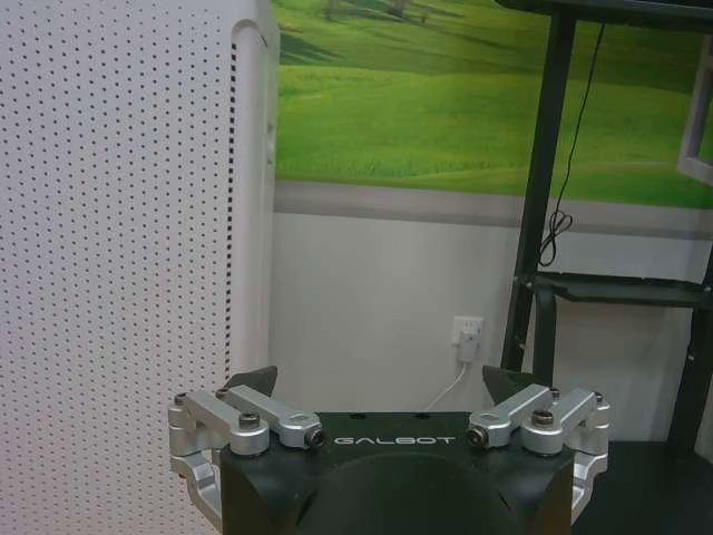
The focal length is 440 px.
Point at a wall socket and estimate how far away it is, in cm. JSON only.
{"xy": [464, 323], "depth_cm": 123.8}
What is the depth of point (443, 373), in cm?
127.6
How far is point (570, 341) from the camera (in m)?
1.267
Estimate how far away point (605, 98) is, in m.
1.129
